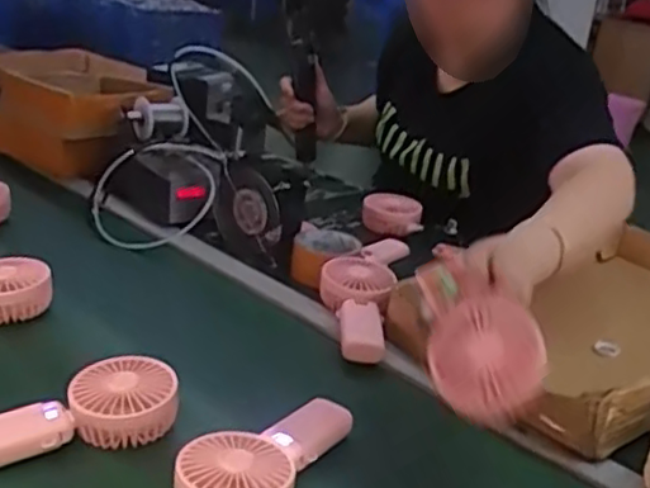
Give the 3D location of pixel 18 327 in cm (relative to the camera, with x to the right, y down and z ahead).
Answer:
(-31.5, 8.6, 82.7)

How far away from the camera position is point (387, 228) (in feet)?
3.85

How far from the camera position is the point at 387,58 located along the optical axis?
124.7 centimetres

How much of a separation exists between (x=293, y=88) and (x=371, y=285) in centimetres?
50.2

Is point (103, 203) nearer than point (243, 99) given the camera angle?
Yes

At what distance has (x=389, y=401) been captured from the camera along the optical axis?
30.94 inches

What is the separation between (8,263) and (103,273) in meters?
0.13

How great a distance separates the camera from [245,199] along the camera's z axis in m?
1.03

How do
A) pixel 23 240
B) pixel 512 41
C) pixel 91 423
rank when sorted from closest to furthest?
pixel 91 423
pixel 23 240
pixel 512 41

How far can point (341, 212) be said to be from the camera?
123.8 centimetres

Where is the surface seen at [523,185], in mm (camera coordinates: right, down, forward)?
(280, -82, 1106)

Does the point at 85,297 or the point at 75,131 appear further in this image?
the point at 75,131

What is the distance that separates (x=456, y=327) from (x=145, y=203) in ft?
1.83

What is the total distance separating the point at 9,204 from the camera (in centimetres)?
100.1

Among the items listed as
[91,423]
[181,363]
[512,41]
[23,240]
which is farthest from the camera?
[512,41]

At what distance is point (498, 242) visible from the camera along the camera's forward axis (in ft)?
2.32

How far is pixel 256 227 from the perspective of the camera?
104.1 cm

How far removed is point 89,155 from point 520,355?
0.81 meters

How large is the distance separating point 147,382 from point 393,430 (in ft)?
0.77

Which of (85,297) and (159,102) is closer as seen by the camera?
(85,297)

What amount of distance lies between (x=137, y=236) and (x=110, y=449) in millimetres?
399

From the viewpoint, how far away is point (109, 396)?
659mm

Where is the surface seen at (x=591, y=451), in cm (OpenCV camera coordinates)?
(23.6, 18.4, 69.4)
